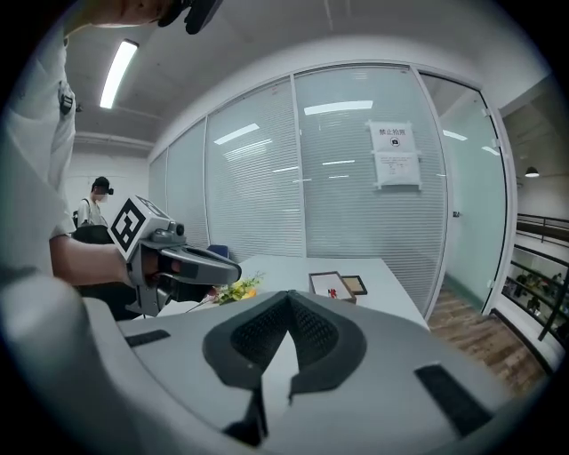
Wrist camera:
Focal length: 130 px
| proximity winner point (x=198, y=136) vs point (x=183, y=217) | point (x=198, y=136) |
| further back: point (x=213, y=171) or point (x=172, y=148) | point (x=172, y=148) |
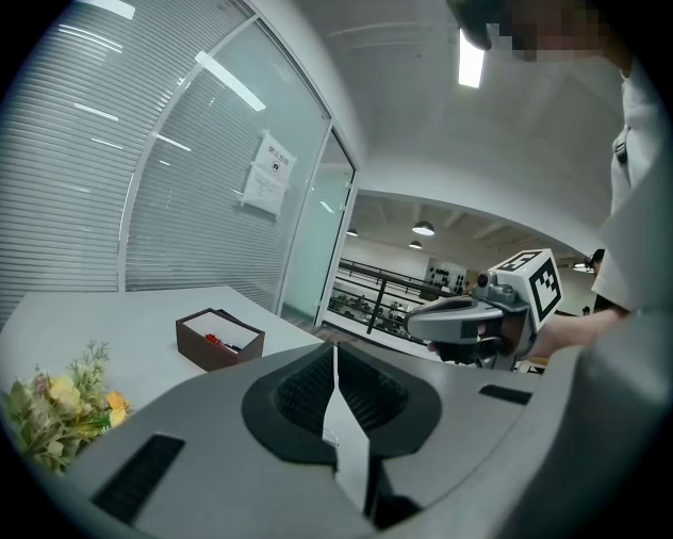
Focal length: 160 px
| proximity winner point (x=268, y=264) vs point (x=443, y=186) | point (x=268, y=264) |
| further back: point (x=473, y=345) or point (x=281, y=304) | point (x=281, y=304) |
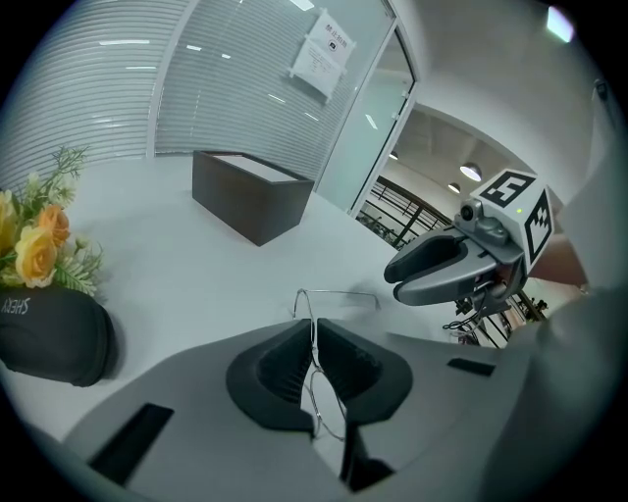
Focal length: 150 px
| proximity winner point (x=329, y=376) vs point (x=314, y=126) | point (x=329, y=376) |
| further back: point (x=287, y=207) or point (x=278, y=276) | point (x=287, y=207) |
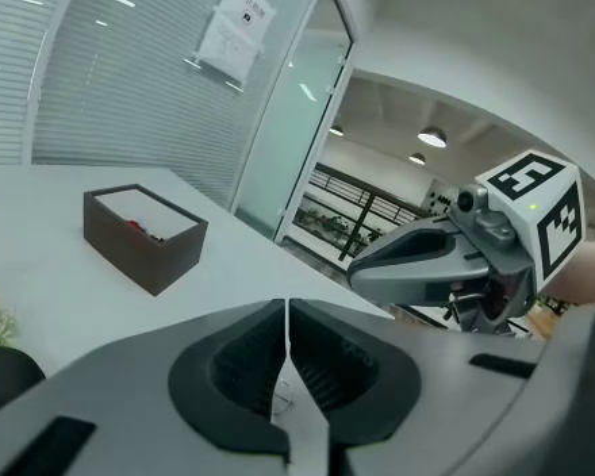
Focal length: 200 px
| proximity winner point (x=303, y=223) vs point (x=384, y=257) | point (x=384, y=257) |
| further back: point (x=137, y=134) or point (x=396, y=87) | point (x=396, y=87) |
